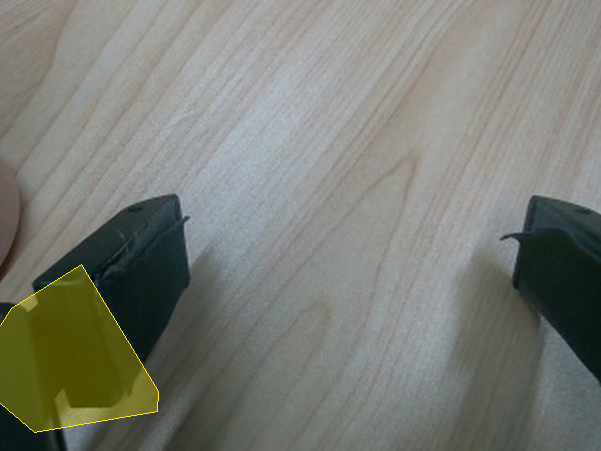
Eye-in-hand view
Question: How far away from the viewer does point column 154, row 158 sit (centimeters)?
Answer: around 11.7cm

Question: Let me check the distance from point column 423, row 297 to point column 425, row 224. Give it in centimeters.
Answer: around 2.0cm

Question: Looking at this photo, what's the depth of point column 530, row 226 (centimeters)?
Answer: around 8.6cm

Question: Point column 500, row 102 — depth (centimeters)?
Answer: around 12.1cm

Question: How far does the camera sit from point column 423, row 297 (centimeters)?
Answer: around 9.8cm

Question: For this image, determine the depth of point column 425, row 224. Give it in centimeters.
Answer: around 10.6cm

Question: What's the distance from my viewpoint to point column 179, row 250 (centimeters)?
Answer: around 8.9cm

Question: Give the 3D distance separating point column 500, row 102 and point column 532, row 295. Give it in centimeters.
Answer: around 6.4cm

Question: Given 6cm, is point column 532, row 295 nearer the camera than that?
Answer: no

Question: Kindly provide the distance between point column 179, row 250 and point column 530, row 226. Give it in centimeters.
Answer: around 7.6cm

